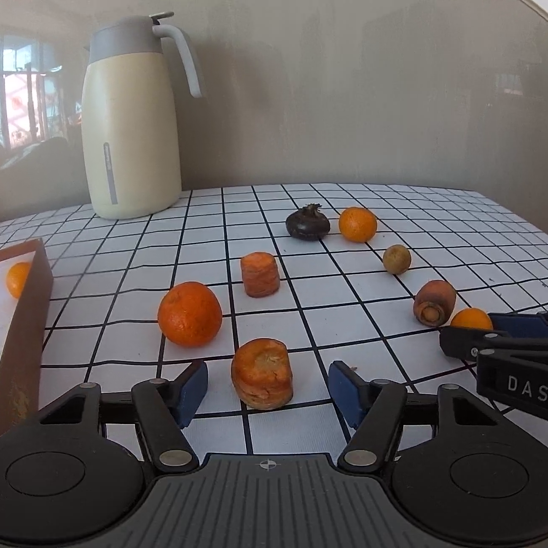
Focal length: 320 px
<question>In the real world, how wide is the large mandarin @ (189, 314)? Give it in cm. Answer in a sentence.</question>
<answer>Edge to edge, the large mandarin @ (189, 314) spans 3.9cm.</answer>
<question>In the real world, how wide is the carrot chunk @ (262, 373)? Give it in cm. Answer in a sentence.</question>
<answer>Edge to edge, the carrot chunk @ (262, 373) spans 2.9cm.</answer>
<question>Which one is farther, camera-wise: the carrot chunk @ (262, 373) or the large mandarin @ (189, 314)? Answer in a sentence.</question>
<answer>Of the carrot chunk @ (262, 373) and the large mandarin @ (189, 314), the one with the larger depth is the large mandarin.</answer>
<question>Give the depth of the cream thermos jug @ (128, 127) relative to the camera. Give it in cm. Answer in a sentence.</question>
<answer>The camera sees the cream thermos jug @ (128, 127) at a depth of 31.5cm.</answer>
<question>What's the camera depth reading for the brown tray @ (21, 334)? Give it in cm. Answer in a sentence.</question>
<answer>The distance from the camera to the brown tray @ (21, 334) comes out to 14.6cm.</answer>
